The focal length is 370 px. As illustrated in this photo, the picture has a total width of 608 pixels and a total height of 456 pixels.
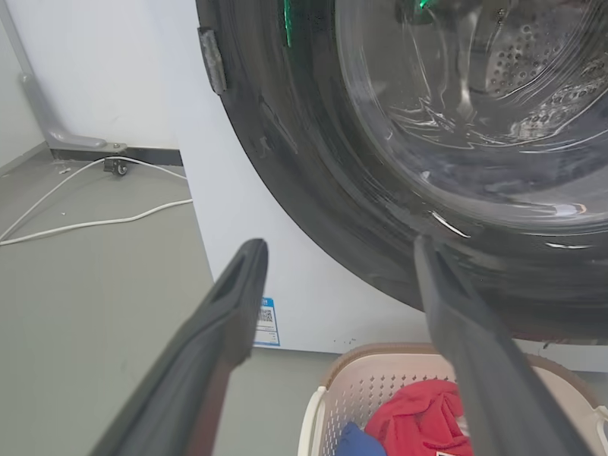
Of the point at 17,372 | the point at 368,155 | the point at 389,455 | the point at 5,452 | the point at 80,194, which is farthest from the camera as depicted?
the point at 80,194

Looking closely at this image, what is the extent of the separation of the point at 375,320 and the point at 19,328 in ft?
2.007

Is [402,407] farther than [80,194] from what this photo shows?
No

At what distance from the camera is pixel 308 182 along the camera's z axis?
1.102 feet

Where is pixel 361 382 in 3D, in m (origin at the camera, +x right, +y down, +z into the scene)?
(0.068, 0.185, 0.441)

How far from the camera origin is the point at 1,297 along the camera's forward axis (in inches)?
29.62

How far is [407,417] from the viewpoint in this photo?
418mm

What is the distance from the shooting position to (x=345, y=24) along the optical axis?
0.288 meters

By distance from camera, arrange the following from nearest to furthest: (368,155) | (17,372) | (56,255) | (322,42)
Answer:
(322,42) → (368,155) → (17,372) → (56,255)

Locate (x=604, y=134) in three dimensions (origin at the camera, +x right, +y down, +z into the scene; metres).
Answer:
(0.286, -0.090, 0.313)

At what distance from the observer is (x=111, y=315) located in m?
0.697

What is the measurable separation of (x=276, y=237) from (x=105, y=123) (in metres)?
0.872

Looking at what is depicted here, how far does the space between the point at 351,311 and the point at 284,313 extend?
9.2cm

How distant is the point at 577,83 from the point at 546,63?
0.119 feet

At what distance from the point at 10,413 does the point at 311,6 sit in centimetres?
66.5

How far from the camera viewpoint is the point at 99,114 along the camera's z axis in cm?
106.0

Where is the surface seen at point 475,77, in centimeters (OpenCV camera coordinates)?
(15.7, -14.0, 32.2)

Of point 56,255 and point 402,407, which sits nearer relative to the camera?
point 402,407

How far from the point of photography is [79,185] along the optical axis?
1059 mm

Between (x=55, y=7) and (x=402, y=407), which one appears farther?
(x=55, y=7)

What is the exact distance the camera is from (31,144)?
3.463 feet

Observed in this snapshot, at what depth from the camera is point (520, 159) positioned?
1.128 ft

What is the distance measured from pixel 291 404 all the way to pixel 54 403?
340 mm
